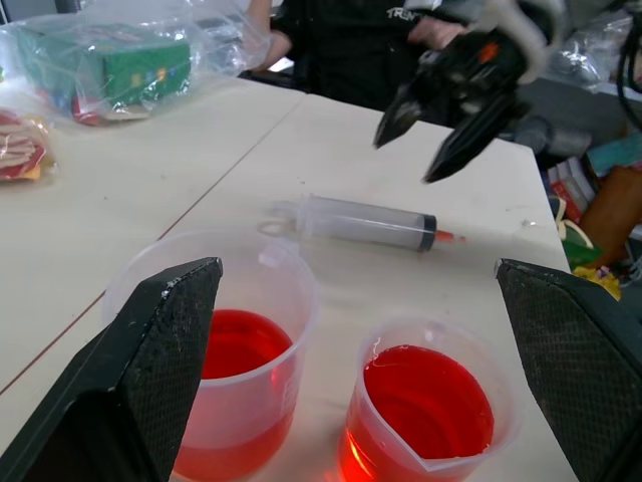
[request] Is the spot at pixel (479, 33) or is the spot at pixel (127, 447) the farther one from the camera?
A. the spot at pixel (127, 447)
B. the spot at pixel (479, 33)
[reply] B
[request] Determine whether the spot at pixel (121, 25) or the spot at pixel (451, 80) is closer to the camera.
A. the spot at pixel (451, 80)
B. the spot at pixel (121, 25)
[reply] A
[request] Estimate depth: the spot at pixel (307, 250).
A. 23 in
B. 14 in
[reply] B
